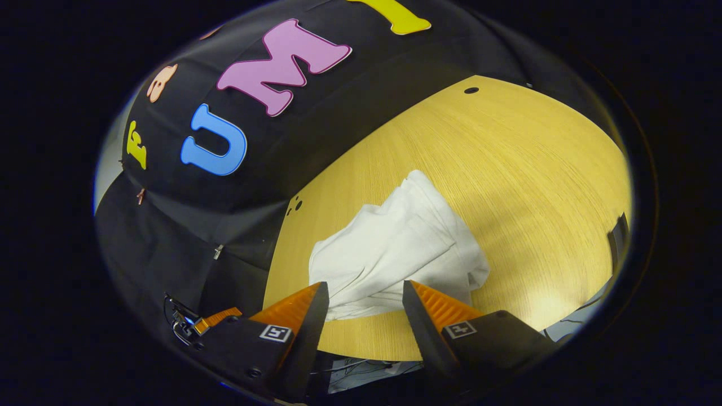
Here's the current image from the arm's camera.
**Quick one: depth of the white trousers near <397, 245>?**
Around 22.4 cm

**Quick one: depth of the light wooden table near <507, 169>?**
Around 20.5 cm

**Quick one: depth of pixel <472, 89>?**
Around 35.5 cm

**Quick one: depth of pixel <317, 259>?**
Around 32.6 cm

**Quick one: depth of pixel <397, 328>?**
Around 20.1 cm

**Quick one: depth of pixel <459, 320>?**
Around 7.3 cm

